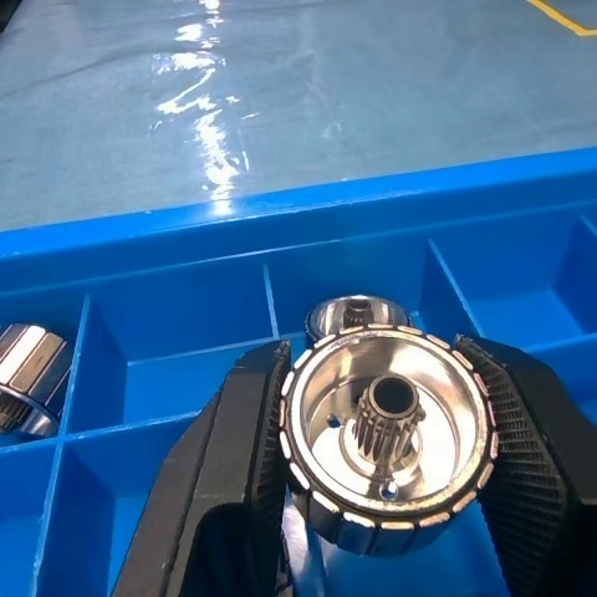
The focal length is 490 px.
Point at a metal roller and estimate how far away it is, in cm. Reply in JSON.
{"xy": [13, 382], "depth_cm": 13.3}
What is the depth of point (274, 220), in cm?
14.7
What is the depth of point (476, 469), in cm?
7.6
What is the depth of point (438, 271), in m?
0.161
